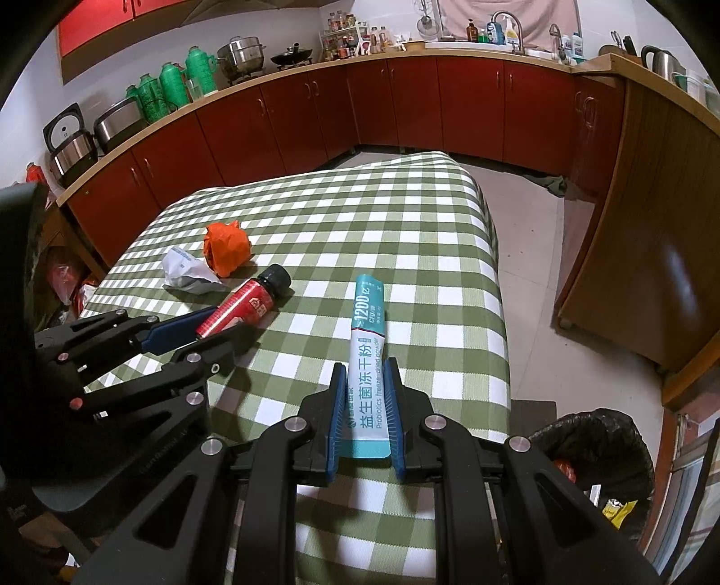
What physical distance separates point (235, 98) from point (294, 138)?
0.456 m

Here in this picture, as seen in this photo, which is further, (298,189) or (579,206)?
(579,206)

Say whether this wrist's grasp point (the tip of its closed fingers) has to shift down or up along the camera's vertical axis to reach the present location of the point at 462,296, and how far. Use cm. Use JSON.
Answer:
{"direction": "up", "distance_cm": 4.0}

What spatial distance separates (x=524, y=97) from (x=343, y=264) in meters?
1.585

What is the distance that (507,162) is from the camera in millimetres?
1347

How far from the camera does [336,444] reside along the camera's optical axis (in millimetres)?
77

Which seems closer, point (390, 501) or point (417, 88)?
point (390, 501)

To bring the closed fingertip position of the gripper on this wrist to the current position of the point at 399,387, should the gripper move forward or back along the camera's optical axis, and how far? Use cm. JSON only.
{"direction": "back", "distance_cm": 3.2}

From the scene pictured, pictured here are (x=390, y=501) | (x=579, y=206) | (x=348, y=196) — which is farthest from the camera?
(x=579, y=206)

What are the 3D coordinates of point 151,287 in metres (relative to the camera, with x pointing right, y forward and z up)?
(-0.222, 0.227, 0.016)

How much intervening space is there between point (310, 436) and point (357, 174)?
0.288 m

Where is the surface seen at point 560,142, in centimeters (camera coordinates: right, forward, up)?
(108.8, 104.7, 88.7)

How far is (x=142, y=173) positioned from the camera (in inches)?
30.33

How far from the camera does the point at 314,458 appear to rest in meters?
0.067

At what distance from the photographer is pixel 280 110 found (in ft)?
3.885

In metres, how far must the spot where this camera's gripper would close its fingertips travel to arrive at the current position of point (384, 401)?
0.020

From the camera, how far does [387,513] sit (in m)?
0.090

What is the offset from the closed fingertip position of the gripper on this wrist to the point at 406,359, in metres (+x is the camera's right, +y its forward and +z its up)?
(0.020, 0.008, 0.008)

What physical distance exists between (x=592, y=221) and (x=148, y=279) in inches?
31.64

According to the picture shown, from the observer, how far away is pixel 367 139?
1.761 meters

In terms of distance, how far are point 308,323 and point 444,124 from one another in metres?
1.734

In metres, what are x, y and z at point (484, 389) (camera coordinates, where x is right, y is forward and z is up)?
(0.058, 0.119, -0.042)

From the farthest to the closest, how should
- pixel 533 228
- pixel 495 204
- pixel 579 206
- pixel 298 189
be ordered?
pixel 495 204
pixel 533 228
pixel 579 206
pixel 298 189

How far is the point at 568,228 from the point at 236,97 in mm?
1572

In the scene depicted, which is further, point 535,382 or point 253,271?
point 535,382

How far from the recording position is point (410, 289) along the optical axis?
0.167m

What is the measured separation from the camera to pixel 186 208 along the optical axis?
1.163 feet
